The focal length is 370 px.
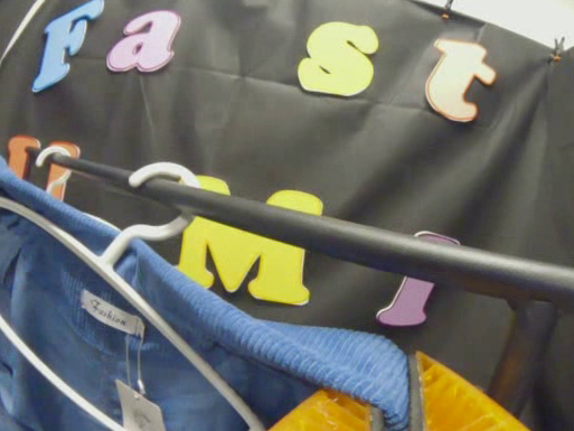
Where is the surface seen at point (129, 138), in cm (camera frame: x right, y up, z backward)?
(-43.7, 22.5, -86.9)

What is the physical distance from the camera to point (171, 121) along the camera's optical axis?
877 mm

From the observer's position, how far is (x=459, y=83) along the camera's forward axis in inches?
32.23

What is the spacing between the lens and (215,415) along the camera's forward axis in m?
0.18

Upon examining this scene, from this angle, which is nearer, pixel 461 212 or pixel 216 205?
pixel 216 205

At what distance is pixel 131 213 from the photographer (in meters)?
0.85

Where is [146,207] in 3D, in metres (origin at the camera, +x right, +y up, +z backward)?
(-0.362, 0.022, -0.851)

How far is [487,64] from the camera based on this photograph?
32.46 inches

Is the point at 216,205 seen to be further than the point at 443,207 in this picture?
No

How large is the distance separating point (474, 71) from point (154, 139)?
893 millimetres

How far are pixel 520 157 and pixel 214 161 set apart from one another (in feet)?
2.77

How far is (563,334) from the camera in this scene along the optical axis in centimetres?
57.8

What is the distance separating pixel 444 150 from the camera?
2.779 feet

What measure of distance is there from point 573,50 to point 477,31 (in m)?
0.31

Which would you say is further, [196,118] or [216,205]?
[196,118]

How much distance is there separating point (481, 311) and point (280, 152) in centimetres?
71.7

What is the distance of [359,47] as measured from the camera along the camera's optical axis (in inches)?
33.51

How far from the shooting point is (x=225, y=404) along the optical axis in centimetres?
18.3

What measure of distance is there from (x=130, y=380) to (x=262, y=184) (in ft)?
2.29

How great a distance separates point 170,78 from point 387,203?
0.70m

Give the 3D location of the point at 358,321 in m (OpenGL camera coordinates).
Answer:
(0.173, -0.311, -0.861)
